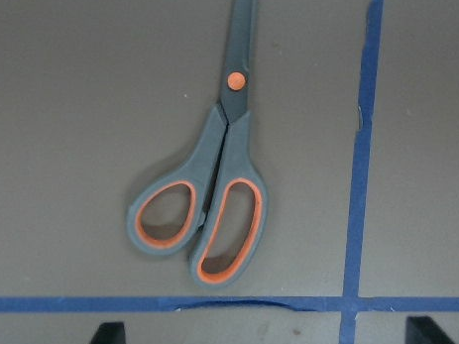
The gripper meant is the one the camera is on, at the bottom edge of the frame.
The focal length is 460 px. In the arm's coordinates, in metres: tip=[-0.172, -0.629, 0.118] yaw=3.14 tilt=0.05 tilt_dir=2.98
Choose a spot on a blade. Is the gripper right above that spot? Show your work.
Blade: pixel (233, 101)
Going straight down, the gripper lands at: (240, 234)
Offset right in the picture ≈ -0.002 m
Offset up in the picture ≈ 0.081 m
Picture right, in the arm's axes = (cos(yaw), sin(yaw)) = (cos(3.14), sin(3.14)) = (-1.000, 0.002)
Picture up, in the arm's axes = (-sin(yaw), cos(yaw)) = (-0.002, -1.000)
Move = offset right · picture right + offset up · picture up = -0.002 · (-1.000, 0.002) + 0.081 · (-0.002, -1.000) = (0.002, -0.081) m
New position = tip + move = (-0.172, -0.629) + (0.002, -0.081) = (-0.170, -0.710) m
Distance to move = √(0.002² + (-0.081)²) = 0.081 m
Lined up (within 0.02 m)? 0.081 ≥ 0.02, so no
